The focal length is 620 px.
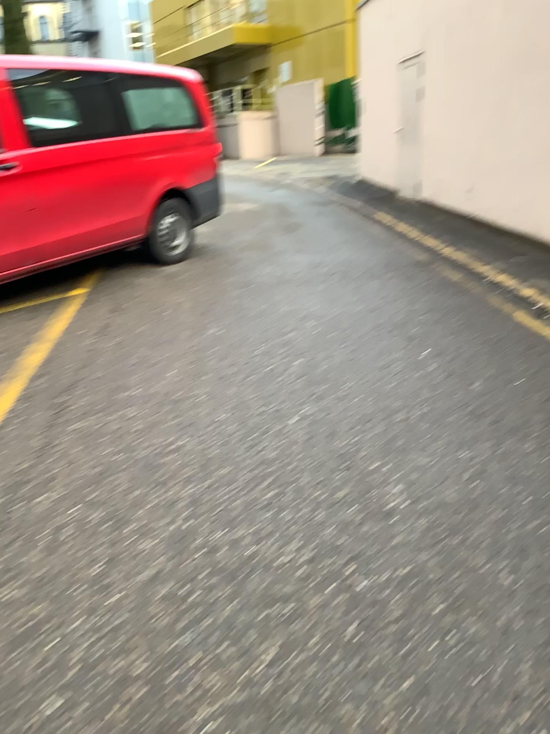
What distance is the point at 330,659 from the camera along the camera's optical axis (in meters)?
1.66

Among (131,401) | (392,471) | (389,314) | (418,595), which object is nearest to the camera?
(418,595)

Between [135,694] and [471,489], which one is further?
[471,489]

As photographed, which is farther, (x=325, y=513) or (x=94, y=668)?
(x=325, y=513)

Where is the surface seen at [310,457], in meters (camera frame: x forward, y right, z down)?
(2.67, 0.15, 0.39)

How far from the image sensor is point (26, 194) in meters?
4.69

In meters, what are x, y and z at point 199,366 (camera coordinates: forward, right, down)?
(3.72, -0.45, 0.00)

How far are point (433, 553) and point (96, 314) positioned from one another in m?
3.44

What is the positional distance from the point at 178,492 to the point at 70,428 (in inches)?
32.4

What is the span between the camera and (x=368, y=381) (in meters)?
3.46

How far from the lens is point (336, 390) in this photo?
11.0 ft

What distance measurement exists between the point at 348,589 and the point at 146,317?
322 centimetres

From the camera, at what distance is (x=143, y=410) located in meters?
3.14

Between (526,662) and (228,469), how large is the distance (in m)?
1.34

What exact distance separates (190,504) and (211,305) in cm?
282

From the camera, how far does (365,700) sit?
60.9 inches

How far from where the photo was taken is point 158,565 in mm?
2025

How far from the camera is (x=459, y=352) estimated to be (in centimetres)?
389

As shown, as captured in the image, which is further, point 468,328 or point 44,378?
point 468,328

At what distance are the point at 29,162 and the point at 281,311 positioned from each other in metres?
2.23

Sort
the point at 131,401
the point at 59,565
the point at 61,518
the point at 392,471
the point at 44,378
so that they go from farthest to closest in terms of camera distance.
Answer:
the point at 44,378, the point at 131,401, the point at 392,471, the point at 61,518, the point at 59,565

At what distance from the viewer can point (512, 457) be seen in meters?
2.55

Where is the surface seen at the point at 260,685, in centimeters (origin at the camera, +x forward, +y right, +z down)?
(158, -4, 81)
